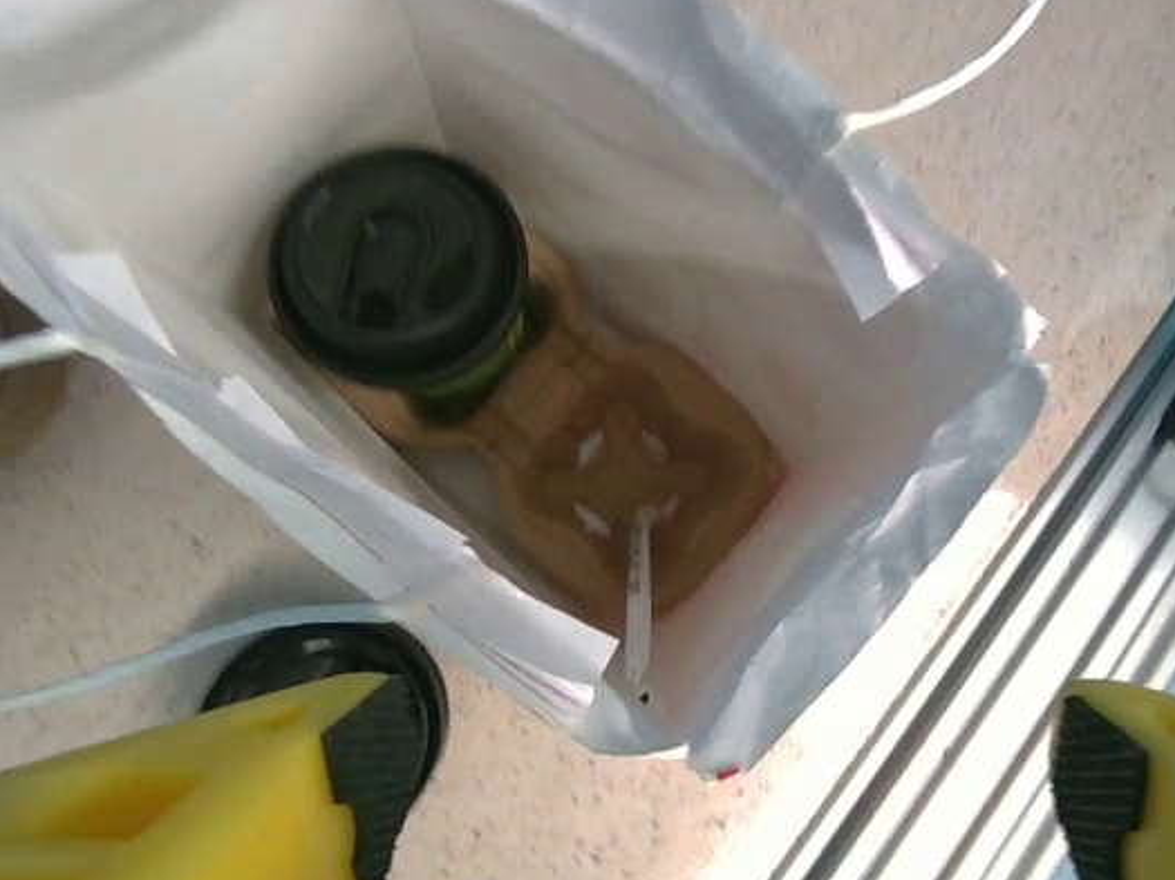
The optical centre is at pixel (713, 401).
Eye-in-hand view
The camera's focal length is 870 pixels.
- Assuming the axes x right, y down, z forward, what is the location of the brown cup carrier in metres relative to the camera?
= (-0.037, 0.034, 0.415)
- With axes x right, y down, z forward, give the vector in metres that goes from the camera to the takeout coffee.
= (-0.105, -0.045, 0.295)
